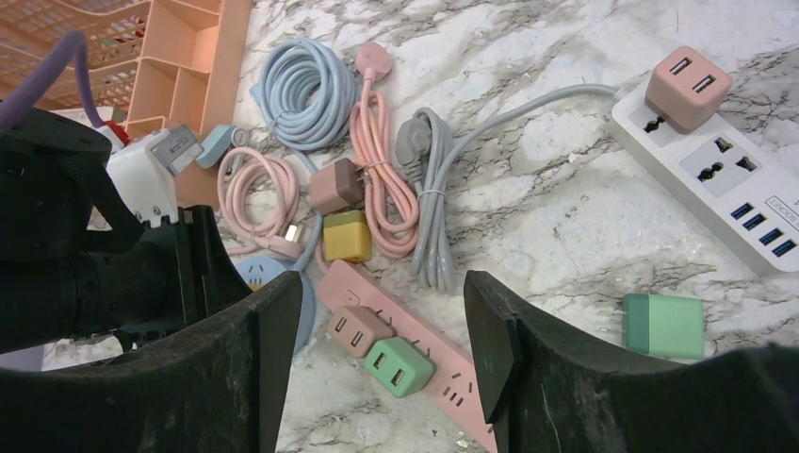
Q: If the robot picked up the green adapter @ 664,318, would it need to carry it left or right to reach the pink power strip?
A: left
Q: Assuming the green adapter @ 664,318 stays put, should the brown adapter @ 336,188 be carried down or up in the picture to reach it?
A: down
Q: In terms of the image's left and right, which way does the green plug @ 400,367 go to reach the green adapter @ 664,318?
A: right
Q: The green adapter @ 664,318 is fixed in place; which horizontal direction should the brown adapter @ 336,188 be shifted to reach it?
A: right
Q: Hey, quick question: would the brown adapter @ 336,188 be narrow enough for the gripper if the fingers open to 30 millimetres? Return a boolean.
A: False
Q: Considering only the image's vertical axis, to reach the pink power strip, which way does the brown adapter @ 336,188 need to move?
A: down
